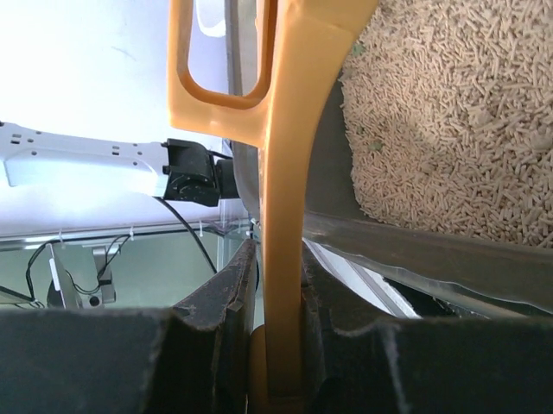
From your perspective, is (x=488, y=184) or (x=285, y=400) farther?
(x=488, y=184)

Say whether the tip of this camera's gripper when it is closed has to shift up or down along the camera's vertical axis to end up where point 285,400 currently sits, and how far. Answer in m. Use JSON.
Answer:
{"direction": "down", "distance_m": 0.037}

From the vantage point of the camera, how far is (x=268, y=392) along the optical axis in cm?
9.2

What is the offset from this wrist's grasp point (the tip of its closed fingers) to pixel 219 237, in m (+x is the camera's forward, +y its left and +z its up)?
(0.781, 0.164, -0.068)

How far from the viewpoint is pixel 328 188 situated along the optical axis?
0.838 feet

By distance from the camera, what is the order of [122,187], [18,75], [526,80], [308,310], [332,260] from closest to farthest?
[308,310] → [526,80] → [332,260] → [122,187] → [18,75]

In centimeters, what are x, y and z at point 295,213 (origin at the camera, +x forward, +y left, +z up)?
(7.7, -0.4, -0.2)

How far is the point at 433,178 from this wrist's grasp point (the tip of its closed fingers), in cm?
10.0

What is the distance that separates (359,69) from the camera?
24.9cm

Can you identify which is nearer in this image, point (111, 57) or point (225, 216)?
point (111, 57)

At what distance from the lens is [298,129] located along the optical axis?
70 millimetres

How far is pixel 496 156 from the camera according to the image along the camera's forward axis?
15.2 cm

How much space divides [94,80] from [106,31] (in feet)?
0.32

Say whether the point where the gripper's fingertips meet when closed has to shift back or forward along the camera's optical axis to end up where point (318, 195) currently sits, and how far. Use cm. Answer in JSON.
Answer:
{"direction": "forward", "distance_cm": 10.0}

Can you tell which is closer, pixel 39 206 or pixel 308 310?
pixel 308 310

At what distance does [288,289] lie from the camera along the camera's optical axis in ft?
0.27

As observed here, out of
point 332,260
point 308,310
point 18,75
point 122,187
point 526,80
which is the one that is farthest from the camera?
point 18,75

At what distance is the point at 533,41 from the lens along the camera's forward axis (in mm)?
136

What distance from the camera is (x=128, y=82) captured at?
0.70m

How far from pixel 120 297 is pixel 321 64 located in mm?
1022

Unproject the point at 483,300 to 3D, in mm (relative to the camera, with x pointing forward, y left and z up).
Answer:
(93, -57, -26)

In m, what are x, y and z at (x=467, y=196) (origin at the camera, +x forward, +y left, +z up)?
(0.160, -0.090, 0.005)

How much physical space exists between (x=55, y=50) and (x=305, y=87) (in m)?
0.77

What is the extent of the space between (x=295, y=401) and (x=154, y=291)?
37.78 inches

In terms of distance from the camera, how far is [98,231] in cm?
80.3

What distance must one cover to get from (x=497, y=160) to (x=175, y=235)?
0.82 meters

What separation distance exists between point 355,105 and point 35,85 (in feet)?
2.24
